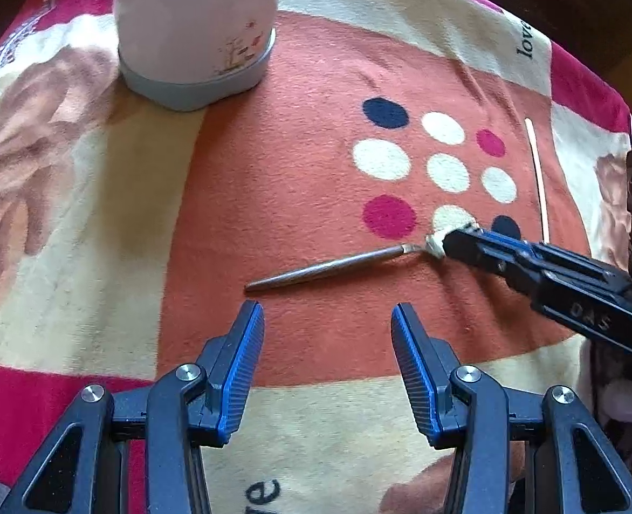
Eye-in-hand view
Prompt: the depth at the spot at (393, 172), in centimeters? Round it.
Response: 21

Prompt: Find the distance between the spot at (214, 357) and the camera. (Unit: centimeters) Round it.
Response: 9

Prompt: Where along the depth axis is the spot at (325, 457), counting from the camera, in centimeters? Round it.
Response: 15

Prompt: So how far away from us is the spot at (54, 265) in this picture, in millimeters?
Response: 136

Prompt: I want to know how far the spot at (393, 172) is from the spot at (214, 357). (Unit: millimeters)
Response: 165

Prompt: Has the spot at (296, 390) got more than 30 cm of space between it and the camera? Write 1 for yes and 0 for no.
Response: 0

